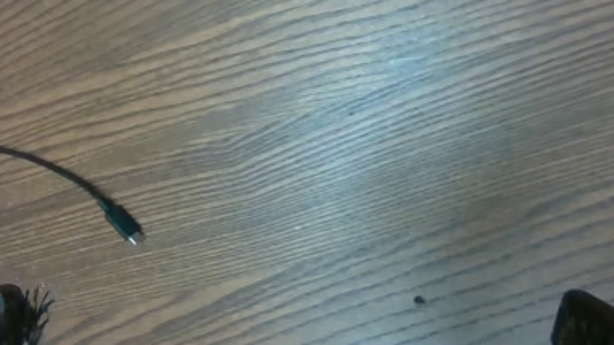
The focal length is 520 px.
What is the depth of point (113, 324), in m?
0.36
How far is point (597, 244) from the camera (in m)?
0.30
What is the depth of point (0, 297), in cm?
8.4
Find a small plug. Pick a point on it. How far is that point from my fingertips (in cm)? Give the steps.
Where the fingertips would meet: pixel (300, 315), depth ≈ 9.5 cm
Small plug: pixel (118, 216), depth ≈ 35.9 cm
Ahead = object depth - fingertip depth = 35.9 - 9.5 = 26.4 cm
Right of the fingertips ≈ -12.6 cm
Down from the fingertips ≈ 3.0 cm
Distance = sqrt(ahead^2 + right^2 + down^2) = sqrt(26.4^2 + (-12.6)^2 + 3.0^2) = 29.4 cm
